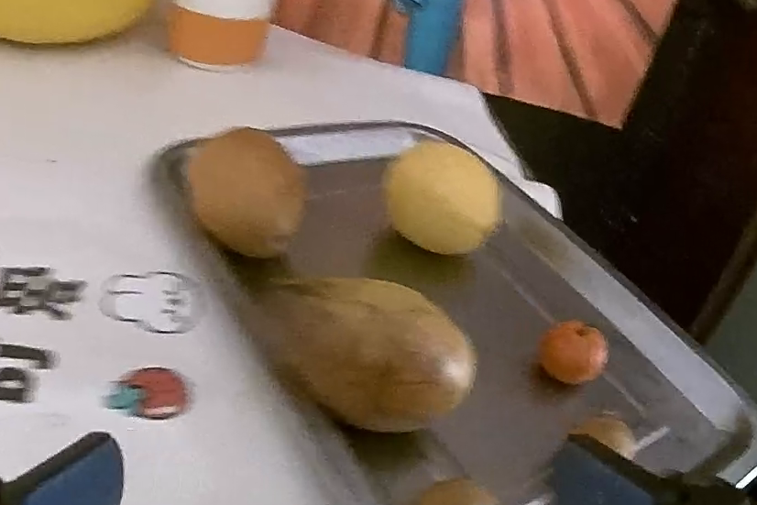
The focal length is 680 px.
- Depth reading at the metal tray seen at (533, 278)? Reply in plain English.
- Relative to the camera, the metal tray seen at (533, 278) sits at a depth of 36 cm.
- Depth reading at the lemon seen at (442, 195)? Reply in plain English.
- Relative to the camera, the lemon seen at (442, 195) sits at a depth of 33 cm.
- Depth reading at the small orange seen at (574, 348)? Reply in plain English.
- Relative to the camera, the small orange seen at (574, 348) sits at a depth of 28 cm.
- Depth reading at the brown oval fruit seen at (248, 191)? Reply in plain English.
- Relative to the camera, the brown oval fruit seen at (248, 191) sits at a depth of 30 cm.
